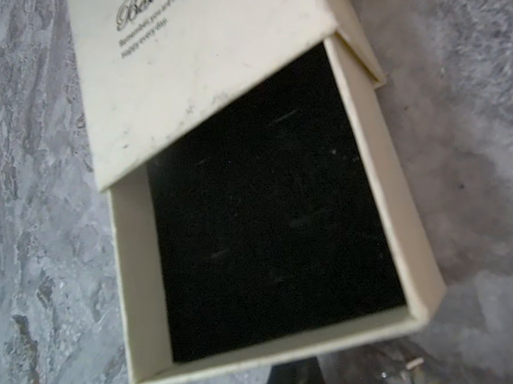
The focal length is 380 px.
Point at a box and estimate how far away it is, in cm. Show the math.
Location: (275, 260)
Endpoints: (87, 122), (378, 64)
Apparent size = √((378 − 87)² + (122 − 64)²) = 297 px
Actual size ≈ 8.8 cm
Depth = focal length × actual size ÷ apparent size = 380 × 8.8 ÷ 297 = 11.3 cm
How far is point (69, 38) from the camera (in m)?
0.191
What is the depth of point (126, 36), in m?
0.114
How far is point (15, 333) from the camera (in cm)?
17.8
